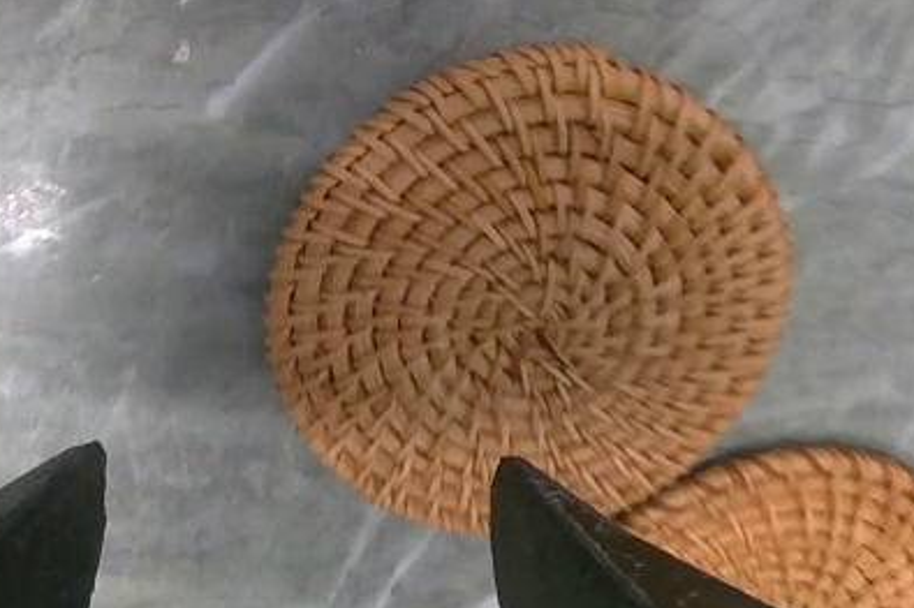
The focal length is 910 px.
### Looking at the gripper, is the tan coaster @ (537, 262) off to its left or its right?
right

